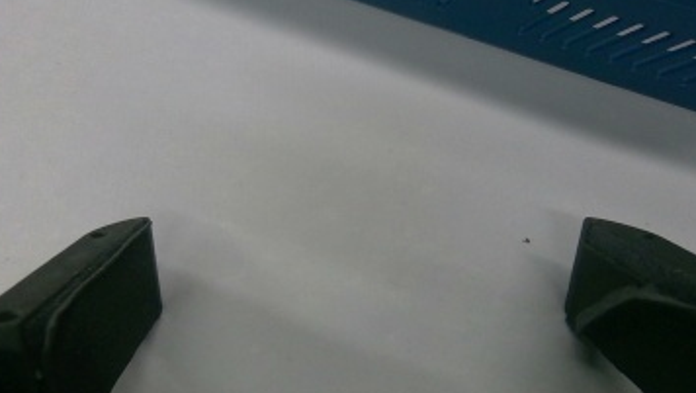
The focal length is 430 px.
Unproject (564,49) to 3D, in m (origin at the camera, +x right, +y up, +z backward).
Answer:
(0.063, 0.043, -0.128)

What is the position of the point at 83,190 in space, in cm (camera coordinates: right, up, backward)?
(-6.9, 0.2, -10.6)

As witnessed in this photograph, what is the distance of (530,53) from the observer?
13.3 cm

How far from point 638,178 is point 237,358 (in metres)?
0.114

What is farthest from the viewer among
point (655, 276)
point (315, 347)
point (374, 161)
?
point (374, 161)

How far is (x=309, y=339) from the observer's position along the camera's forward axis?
9.4 cm

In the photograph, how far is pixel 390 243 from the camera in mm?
106

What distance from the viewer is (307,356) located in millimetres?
93

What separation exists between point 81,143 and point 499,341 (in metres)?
0.118

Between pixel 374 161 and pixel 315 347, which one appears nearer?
pixel 315 347

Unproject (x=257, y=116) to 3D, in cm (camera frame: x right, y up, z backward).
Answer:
(-2.6, 2.3, -12.0)

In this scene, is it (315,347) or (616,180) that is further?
(616,180)

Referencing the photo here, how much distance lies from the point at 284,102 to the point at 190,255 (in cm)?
5.1

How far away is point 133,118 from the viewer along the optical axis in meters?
0.117

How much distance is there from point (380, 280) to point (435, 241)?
17mm

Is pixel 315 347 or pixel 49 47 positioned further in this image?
pixel 49 47

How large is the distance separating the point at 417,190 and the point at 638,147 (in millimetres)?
66

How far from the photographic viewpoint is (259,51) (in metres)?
0.131

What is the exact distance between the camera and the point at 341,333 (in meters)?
0.095

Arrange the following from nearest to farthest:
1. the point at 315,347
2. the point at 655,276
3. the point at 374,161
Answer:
1. the point at 655,276
2. the point at 315,347
3. the point at 374,161

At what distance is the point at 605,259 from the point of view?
7.6 cm

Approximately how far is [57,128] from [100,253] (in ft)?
0.227

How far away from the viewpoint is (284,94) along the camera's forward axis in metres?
0.124
